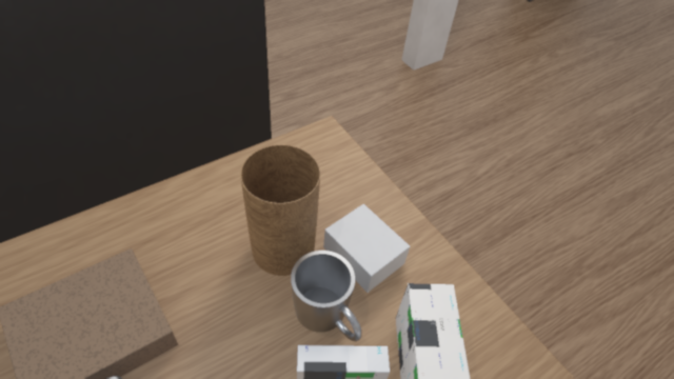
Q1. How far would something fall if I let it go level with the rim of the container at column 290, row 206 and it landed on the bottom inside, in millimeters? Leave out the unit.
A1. 170

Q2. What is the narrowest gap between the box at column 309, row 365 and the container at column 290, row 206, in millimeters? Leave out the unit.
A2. 127

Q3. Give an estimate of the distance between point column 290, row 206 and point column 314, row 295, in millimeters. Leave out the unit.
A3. 174

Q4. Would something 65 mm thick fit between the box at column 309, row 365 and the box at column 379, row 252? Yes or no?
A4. yes

